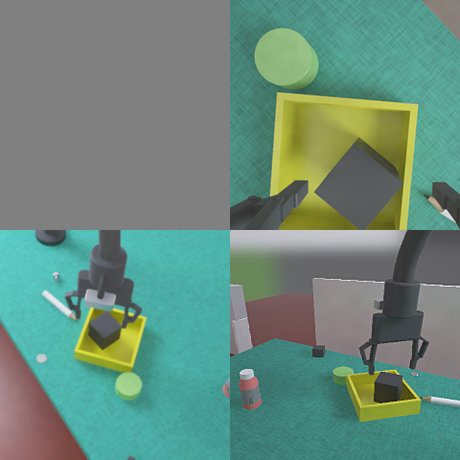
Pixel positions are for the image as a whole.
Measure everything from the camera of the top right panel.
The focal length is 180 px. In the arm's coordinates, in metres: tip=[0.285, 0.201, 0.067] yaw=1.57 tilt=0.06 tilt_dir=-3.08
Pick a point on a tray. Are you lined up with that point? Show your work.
Tray: at (320, 149)
Spot straight below the gripper: (370, 180)
Gap right in the image ≈ -0.062 m
Gap up in the image ≈ 0.018 m
Image right, in the arm's axes = (cos(yaw), sin(yaw)) = (cos(1.57), sin(1.57)) = (0.001, 1.000)
Image up, in the arm's axes = (-sin(yaw), cos(yaw)) = (-1.000, 0.001)
Move = gap right · image right + gap up · image up = -0.062 · (0.001, 1.000) + 0.018 · (-1.000, 0.001) = (-0.018, -0.062) m
Goal = tip + move = (0.285, 0.201) + (-0.018, -0.062) = (0.267, 0.139) m
Length of the move = √((-0.018)² + (-0.062)²) = 0.065 m
Lined up (within 0.02 m)? 0.065 ≥ 0.02, so no
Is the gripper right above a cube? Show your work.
Cube: at (360, 184)
Spot straight below the gripper: (370, 180)
Gap right in the image ≈ -0.009 m
Gap up in the image ≈ -0.004 m
Image right, in the arm's axes = (cos(yaw), sin(yaw)) = (cos(1.57), sin(1.57)) = (0.001, 1.000)
Image up, in the arm's axes = (-sin(yaw), cos(yaw)) = (-1.000, 0.001)
Move = gap right · image right + gap up · image up = -0.009 · (0.001, 1.000) + (-0.004) · (-1.000, 0.001) = (0.004, -0.009) m
Goal = tip + move = (0.285, 0.201) + (0.004, -0.009) = (0.289, 0.192) m
Length of the move = √(0.004² + (-0.009)²) = 0.010 m
Lined up (within 0.02 m)? 0.010 < 0.02, so yes
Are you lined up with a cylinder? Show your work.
Cylinder: at (286, 59)
Spot straight below the gripper: (370, 180)
Gap right in the image ≈ -0.091 m
Gap up in the image ≈ 0.118 m
Image right, in the arm's axes = (cos(yaw), sin(yaw)) = (cos(1.57), sin(1.57)) = (0.001, 1.000)
Image up, in the arm's axes = (-sin(yaw), cos(yaw)) = (-1.000, 0.001)
Move = gap right · image right + gap up · image up = -0.091 · (0.001, 1.000) + 0.118 · (-1.000, 0.001) = (-0.118, -0.091) m
Goal = tip + move = (0.285, 0.201) + (-0.118, -0.091) = (0.167, 0.110) m
Length of the move = √((-0.118)² + (-0.091)²) = 0.149 m
Lined up (within 0.02 m)? 0.149 ≥ 0.02, so no
